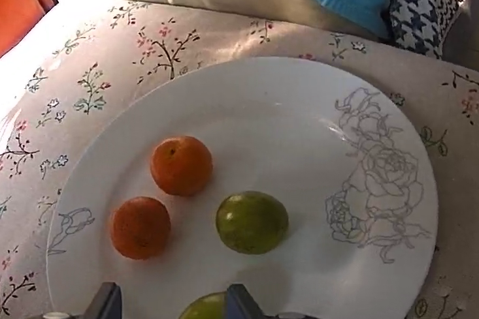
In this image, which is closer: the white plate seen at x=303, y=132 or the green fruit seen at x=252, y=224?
The green fruit.

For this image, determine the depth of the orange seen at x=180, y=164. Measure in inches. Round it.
10 in.

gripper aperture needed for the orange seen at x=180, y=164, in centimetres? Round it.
3 cm.

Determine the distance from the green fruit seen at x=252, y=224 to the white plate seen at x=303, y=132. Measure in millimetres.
73 mm.

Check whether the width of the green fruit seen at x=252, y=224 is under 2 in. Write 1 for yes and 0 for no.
1

